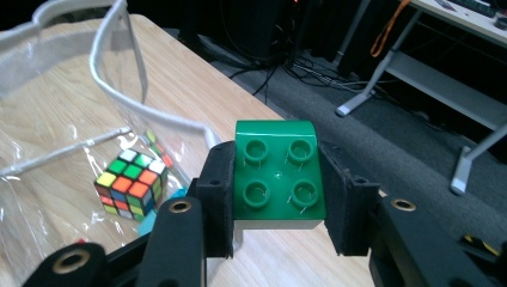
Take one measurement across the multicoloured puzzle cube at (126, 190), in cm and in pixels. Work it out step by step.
Real span ≈ 8.2 cm
Endpoints: (108, 212), (153, 159)
Apparent span = sqrt((153 - 108)^2 + (212 - 159)^2) = 70 px
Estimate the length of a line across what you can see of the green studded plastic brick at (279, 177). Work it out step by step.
Real span ≈ 4.1 cm
Endpoints: (279, 121), (279, 227)
Apparent span = 227 - 121 = 106 px
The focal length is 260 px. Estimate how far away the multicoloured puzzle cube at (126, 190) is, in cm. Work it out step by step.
Distance from the camera = focal length * real span / apparent span = 260 * 8.2 / 70 = 30.5 cm
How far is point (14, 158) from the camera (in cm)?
33.0
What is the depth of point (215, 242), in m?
0.074
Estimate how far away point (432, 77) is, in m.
1.652
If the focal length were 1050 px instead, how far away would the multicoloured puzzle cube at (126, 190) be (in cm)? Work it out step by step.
Distance from the camera = focal length * real span / apparent span = 1050 * 8.2 / 70 = 123.0 cm
